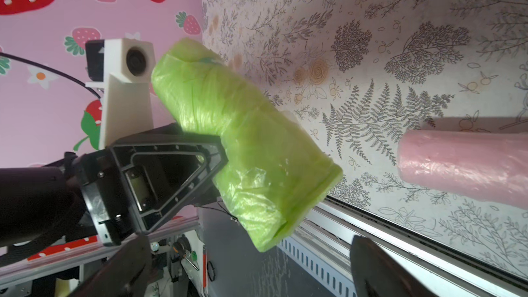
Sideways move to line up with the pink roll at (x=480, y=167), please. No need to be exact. Maybe 0.18 metres to the right.
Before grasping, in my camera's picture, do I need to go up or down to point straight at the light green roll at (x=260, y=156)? It's up.
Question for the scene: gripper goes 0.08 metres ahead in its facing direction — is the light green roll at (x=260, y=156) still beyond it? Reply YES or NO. NO.
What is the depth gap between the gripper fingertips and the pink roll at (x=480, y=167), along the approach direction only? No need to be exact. The pink roll at (x=480, y=167) is 0.08 metres ahead.
